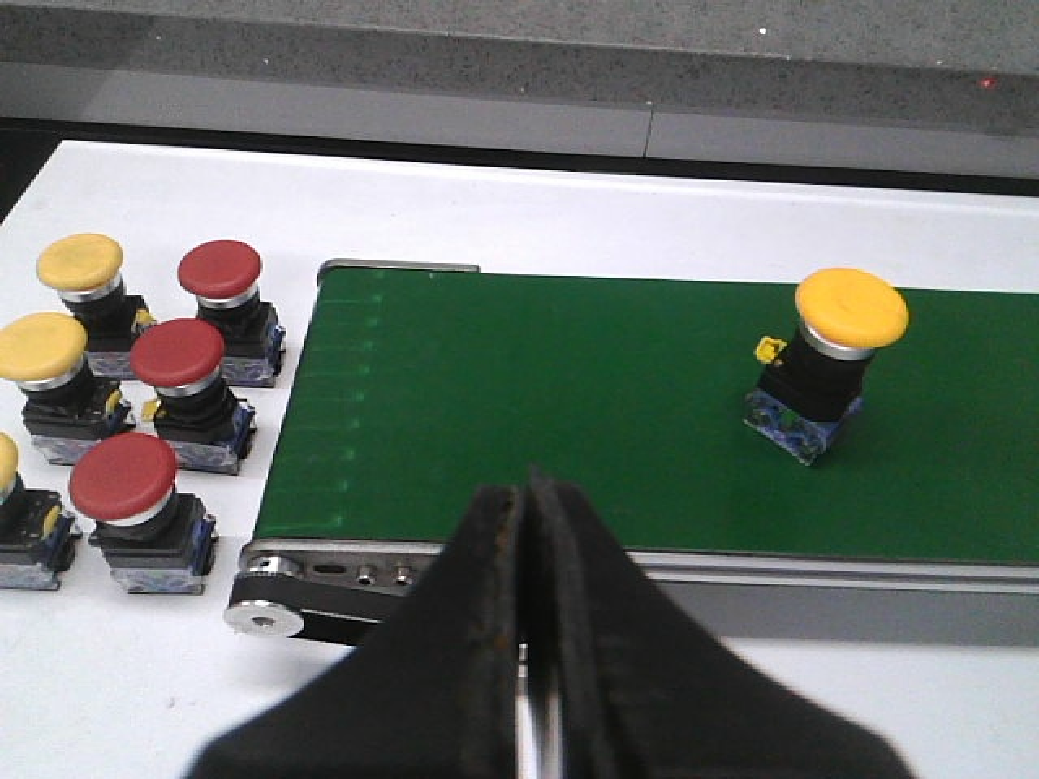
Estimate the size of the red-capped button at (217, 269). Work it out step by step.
True span ~ 3.7 cm
Opposite edges: (179, 269), (260, 269)
Span in the image = 260 - 179 = 81 px
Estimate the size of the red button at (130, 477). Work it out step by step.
True span ~ 3.7 cm
Opposite edges: (70, 477), (174, 477)
Span in the image = 174 - 70 = 104 px
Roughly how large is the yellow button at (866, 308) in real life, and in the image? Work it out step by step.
True span ~ 3.7 cm
Opposite edges: (797, 308), (906, 308)
Span in the image = 906 - 797 = 109 px
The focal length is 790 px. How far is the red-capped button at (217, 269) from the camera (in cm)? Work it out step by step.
Distance from the camera = focal length * true span / span in the image = 790 * 3.7 / 81 = 36.1 cm
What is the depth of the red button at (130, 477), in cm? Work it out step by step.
Distance from the camera = focal length * true span / span in the image = 790 * 3.7 / 104 = 28.1 cm
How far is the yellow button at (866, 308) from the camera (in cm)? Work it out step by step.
Distance from the camera = focal length * true span / span in the image = 790 * 3.7 / 109 = 26.8 cm
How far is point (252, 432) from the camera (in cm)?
40.2
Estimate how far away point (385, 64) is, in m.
0.51
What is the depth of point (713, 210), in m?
0.54
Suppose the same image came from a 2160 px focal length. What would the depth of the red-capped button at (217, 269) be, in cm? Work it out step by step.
Distance from the camera = focal length * true span / span in the image = 2160 * 3.7 / 81 = 98.7 cm
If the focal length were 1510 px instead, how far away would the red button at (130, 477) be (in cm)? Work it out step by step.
Distance from the camera = focal length * true span / span in the image = 1510 * 3.7 / 104 = 53.7 cm
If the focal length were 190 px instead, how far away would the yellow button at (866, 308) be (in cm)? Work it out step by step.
Distance from the camera = focal length * true span / span in the image = 190 * 3.7 / 109 = 6.4 cm
